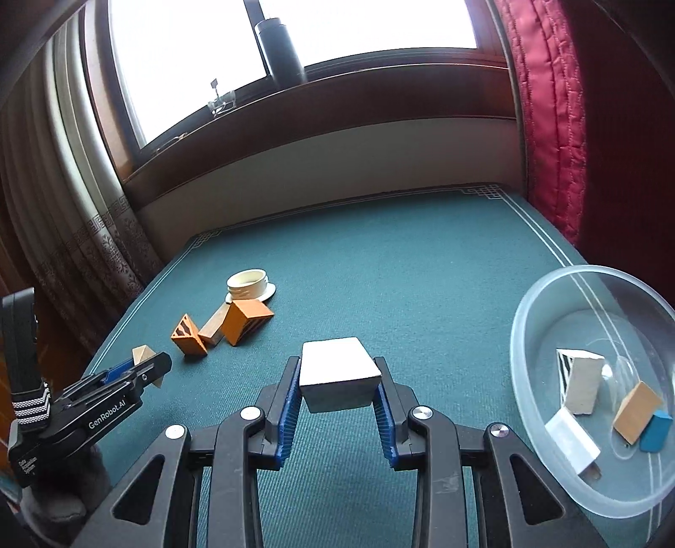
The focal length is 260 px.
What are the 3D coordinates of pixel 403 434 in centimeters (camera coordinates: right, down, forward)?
(1.9, 4.2, 6.9)

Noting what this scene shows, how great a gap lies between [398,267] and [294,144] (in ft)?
1.17

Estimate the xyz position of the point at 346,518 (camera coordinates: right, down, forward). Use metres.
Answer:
(0.005, 0.135, 0.115)

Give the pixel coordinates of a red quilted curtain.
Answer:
(544, 105)

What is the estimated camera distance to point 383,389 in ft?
0.30

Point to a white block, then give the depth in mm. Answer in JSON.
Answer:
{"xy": [337, 374], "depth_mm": 99}

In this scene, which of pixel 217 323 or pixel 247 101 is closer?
pixel 217 323

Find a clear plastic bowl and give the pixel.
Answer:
(544, 304)

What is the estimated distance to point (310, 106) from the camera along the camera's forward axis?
0.40 metres

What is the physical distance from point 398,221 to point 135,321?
1.630 feet

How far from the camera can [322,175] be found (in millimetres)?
499

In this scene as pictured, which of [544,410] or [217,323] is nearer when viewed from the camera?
[544,410]

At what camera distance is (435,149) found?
42.3cm

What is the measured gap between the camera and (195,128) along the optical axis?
49.1cm

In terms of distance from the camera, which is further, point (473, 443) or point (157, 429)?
point (157, 429)

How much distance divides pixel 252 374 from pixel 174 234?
2.098 feet

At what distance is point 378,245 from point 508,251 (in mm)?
173

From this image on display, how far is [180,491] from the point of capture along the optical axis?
0.04 metres

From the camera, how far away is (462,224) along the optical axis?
34.0cm

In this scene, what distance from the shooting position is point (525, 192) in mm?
355

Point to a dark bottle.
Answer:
(280, 46)
